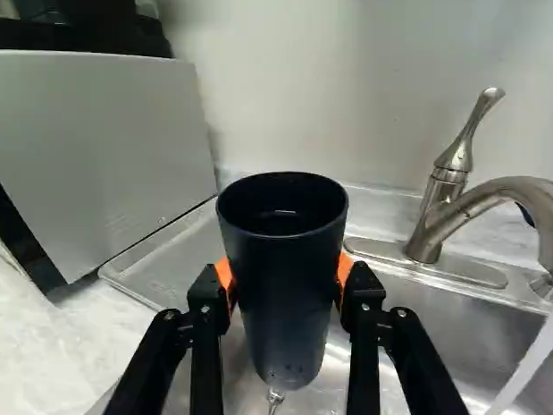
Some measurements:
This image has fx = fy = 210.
depth at the faucet at pixel (445,215): 288 mm
estimated 3D distance, the shallow metal tray at pixel (163,265) to the faucet at pixel (445,215): 461 mm
d(the spot at (76,105), the spot at (521,173)): 692 mm
lens-to-shallow metal tray at pixel (163,265) distance: 390 mm
